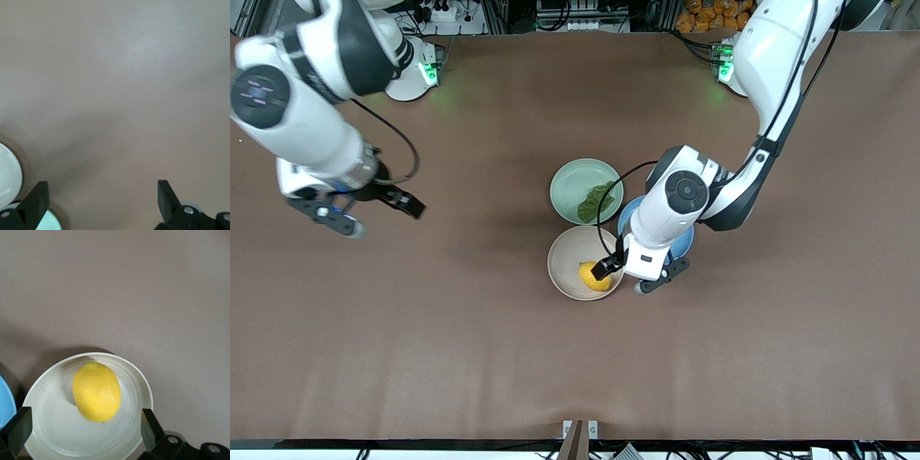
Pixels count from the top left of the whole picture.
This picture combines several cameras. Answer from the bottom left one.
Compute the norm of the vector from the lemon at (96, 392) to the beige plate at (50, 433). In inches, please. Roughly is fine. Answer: 4in
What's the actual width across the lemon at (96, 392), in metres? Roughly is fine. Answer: 0.06m
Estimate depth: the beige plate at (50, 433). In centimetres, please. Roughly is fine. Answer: 28cm
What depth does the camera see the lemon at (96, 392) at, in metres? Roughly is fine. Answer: 0.24m
